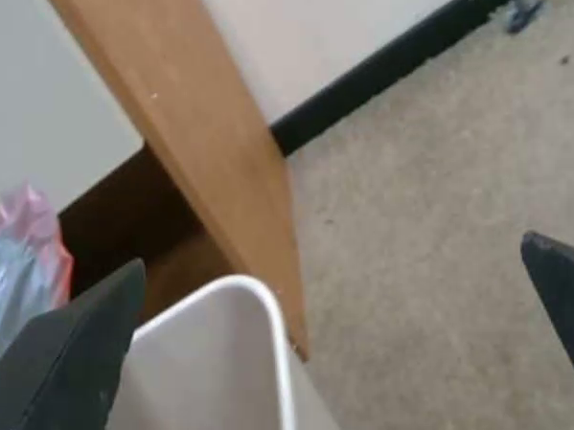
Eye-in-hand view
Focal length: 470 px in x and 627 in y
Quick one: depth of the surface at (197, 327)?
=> 10 in
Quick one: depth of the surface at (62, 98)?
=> 14 in
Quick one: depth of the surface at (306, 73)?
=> 30 in
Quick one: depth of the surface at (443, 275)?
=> 21 in
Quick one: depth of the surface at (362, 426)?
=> 19 in
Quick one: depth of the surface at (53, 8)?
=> 13 in
